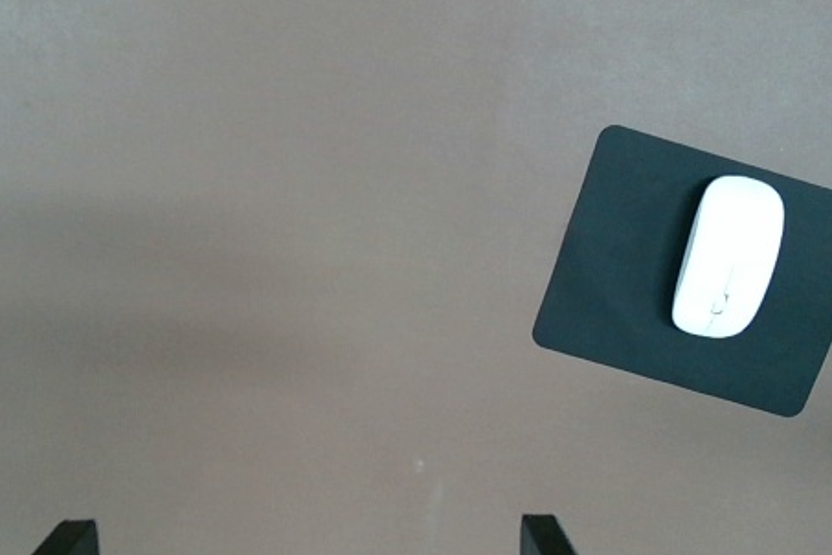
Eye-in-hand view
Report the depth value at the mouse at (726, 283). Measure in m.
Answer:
0.476 m.
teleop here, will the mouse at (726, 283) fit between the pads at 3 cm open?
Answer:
Nope.
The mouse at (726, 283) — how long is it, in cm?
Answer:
11.0 cm.
